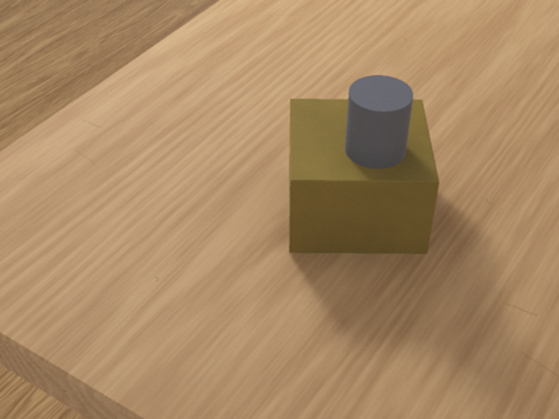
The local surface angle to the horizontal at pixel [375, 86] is 0°.
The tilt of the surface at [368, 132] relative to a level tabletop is 90°.
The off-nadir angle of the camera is 48°.
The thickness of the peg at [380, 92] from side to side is 0.03 meters.
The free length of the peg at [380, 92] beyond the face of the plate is 0.04 meters.
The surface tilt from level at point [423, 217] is 90°.
